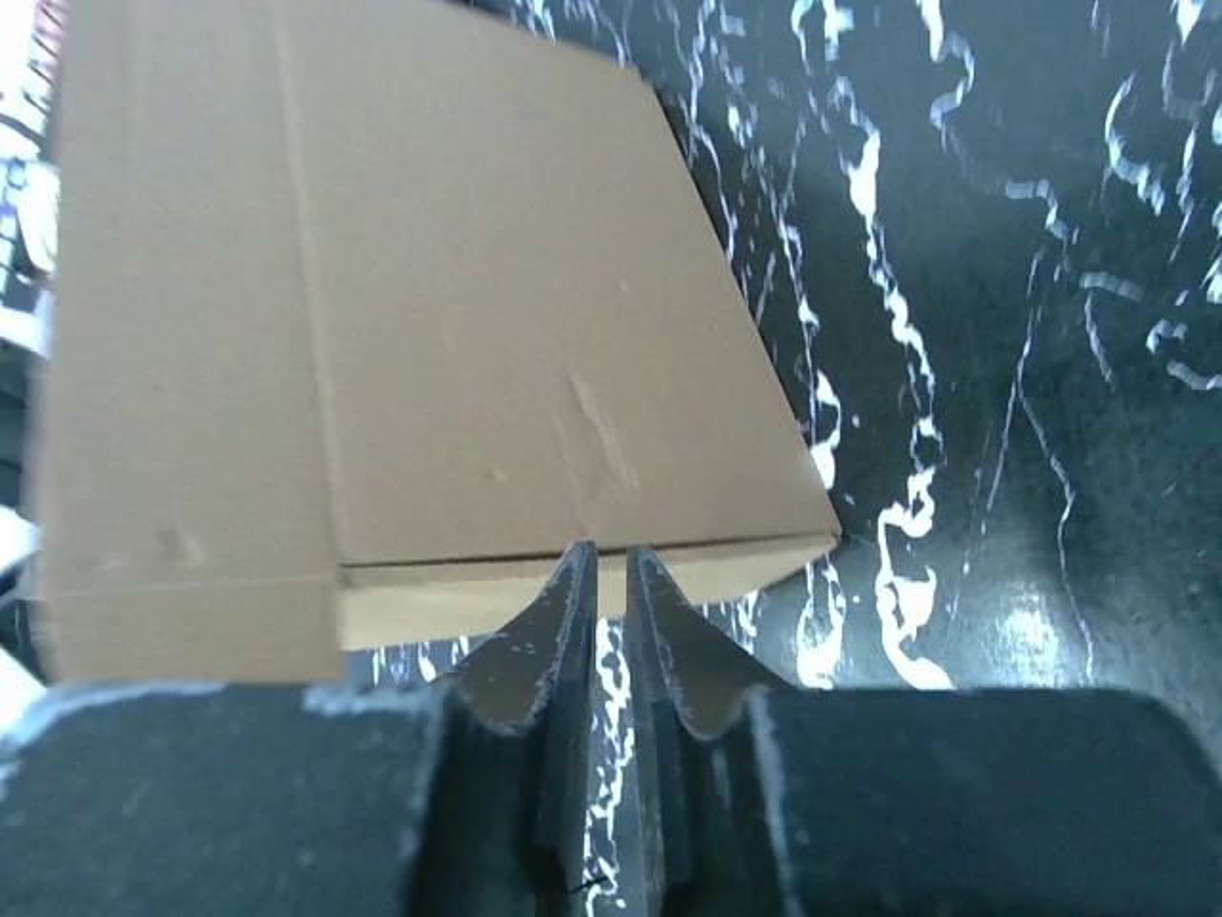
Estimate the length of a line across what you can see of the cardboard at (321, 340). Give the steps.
Real size ≈ 23.6 cm
Endpoints: (54, 340), (758, 340)
Size in the image = 758 − 54 = 704 px
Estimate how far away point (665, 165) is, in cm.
34.6
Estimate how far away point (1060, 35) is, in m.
0.229
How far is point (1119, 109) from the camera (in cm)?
21.5
